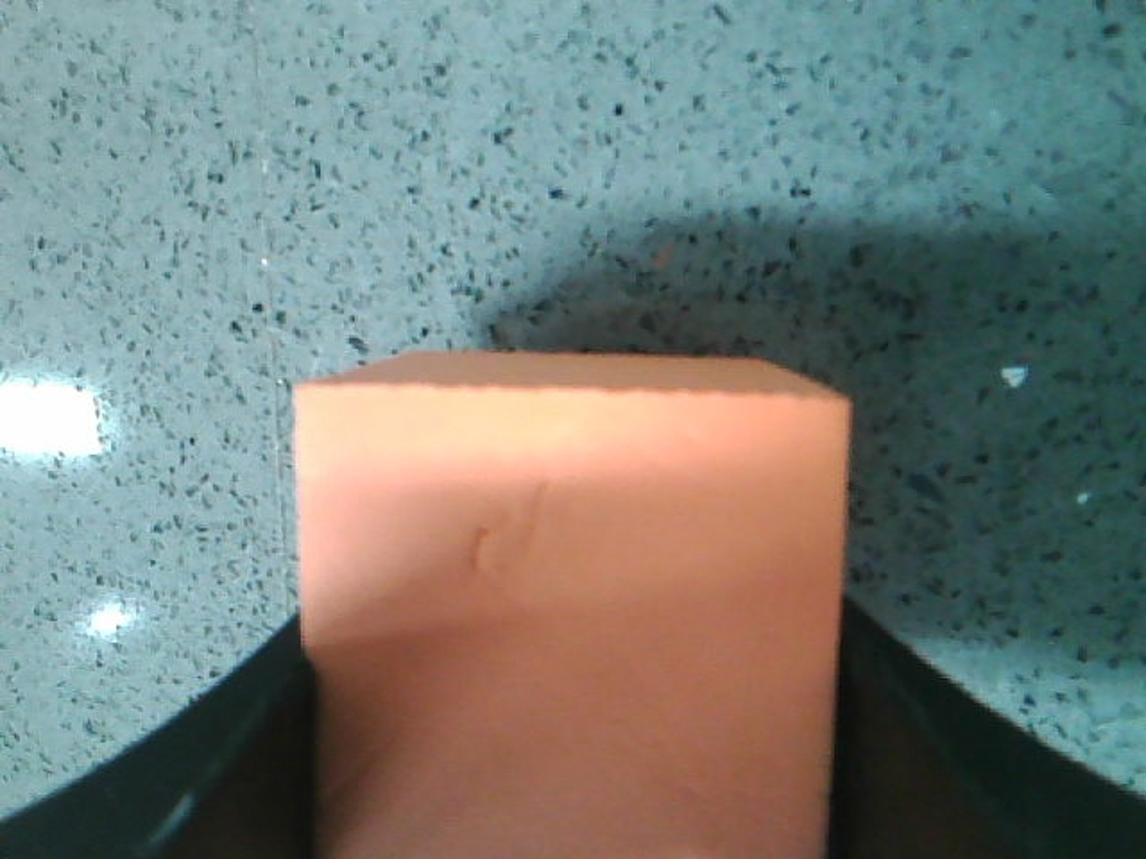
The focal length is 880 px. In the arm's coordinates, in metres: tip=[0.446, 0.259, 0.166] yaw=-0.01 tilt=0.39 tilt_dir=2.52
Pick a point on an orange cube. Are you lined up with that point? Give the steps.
Orange cube: pixel (570, 607)
Going straight down, the gripper lands at: (590, 650)
Gap right in the picture ~ 0.005 m, after correcting for the viewing angle (in raw pixels, the point is left of the landing spot)
Gap up in the picture ~ 0.013 m
Picture right, in the arm's axes = (cos(yaw), sin(yaw)) = (cos(-0.01), sin(-0.01)) = (1.000, -0.010)
Picture up, in the arm's axes = (-sin(yaw), cos(yaw)) = (0.010, 1.000)
Move = gap right * picture right + gap up * picture up = 0.005 * (1.000, -0.010) + 0.013 * (0.010, 1.000) = (0.005, 0.013) m
Goal = tip + move = (0.446, 0.259) + (0.005, 0.013) = (0.451, 0.272) m
Distance to move = sqrt(0.005**2 + 0.013**2) = 0.014 m
Lined up (within 0.02 m)? 0.014 < 0.02, so yes
